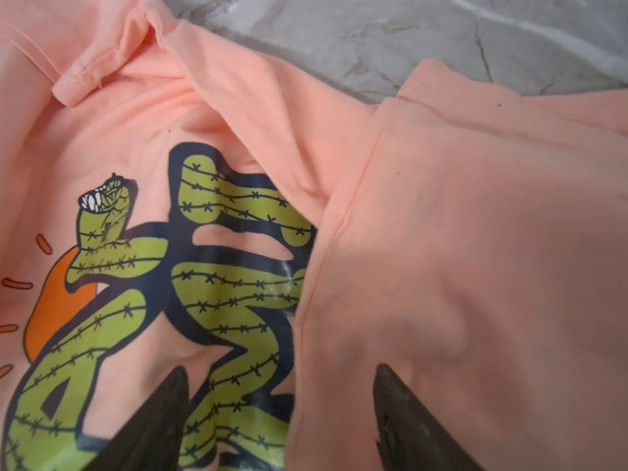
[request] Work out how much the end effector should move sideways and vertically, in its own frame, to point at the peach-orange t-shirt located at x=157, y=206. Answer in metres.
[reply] 0.048 m to the left, 0.042 m up
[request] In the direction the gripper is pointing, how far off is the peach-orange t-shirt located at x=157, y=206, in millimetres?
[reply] 41 mm
